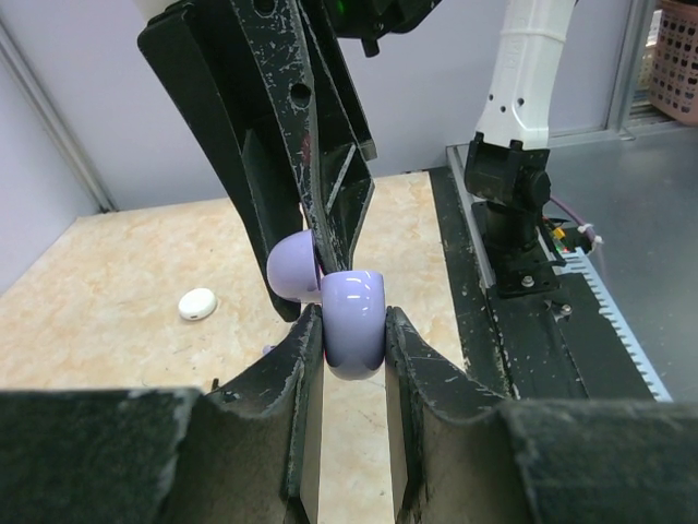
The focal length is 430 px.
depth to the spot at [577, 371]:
16 inches.
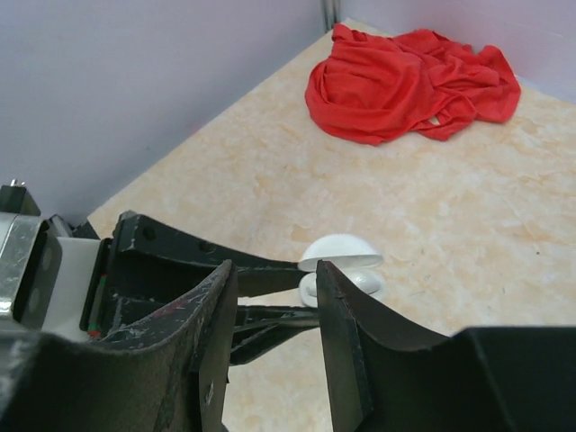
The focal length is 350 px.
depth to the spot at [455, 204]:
20 inches.
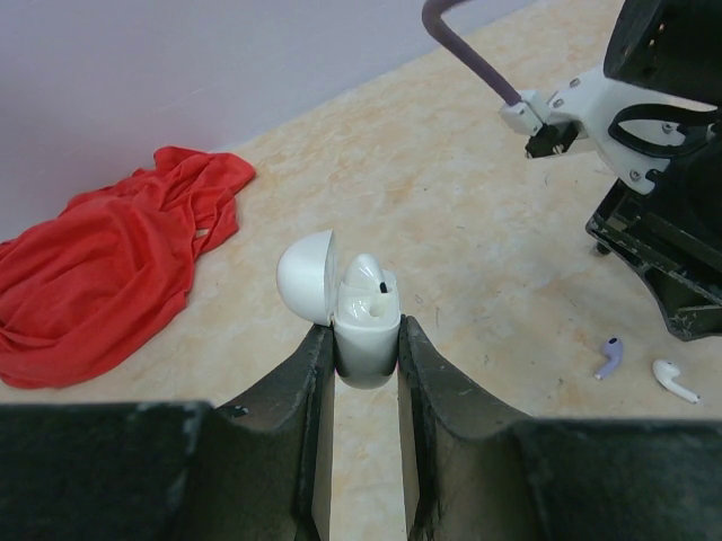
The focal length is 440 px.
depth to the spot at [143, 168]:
24 inches.
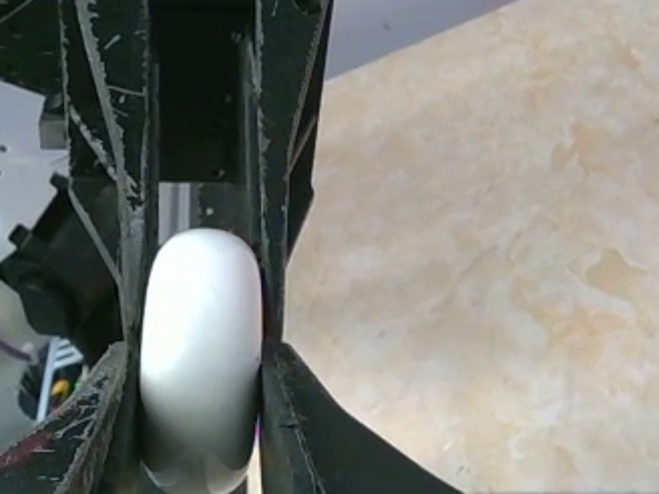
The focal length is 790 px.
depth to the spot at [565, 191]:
22 inches.
